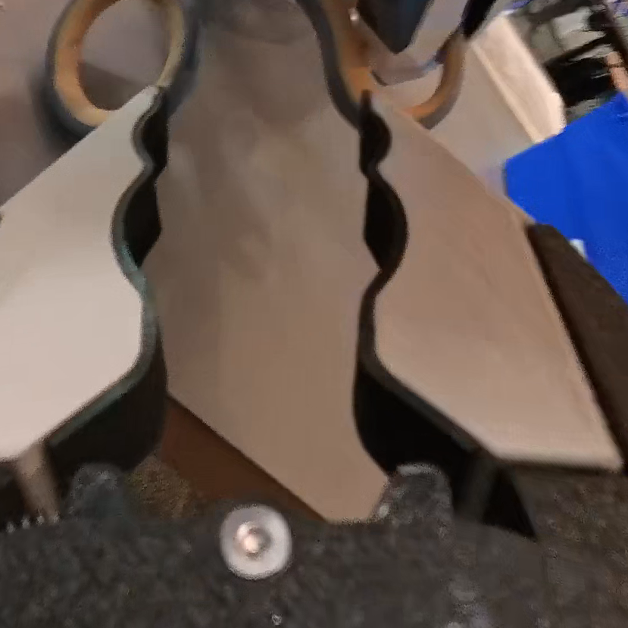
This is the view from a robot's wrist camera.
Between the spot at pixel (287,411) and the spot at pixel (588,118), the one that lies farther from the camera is the spot at pixel (588,118).
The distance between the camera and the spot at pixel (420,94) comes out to 38.1 cm.
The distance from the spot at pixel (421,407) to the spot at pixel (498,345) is 1.4 cm.
